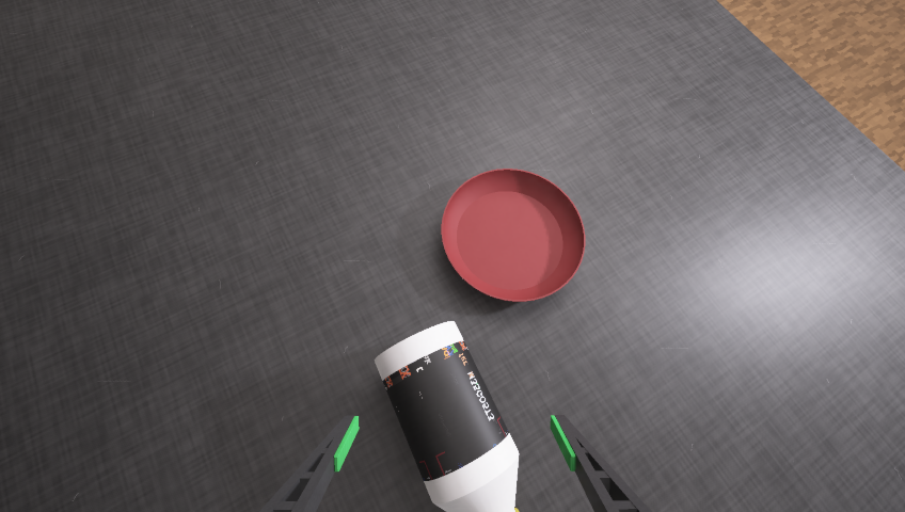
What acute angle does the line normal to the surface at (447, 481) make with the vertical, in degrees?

~33 deg.

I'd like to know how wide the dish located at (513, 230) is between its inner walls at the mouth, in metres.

~0.120 m.

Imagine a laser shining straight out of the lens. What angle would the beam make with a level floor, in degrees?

~69 deg.

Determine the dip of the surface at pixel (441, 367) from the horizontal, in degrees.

~13 deg.

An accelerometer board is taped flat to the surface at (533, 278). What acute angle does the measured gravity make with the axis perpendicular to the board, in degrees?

~1 deg.

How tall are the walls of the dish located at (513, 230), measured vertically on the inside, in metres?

~0.016 m.

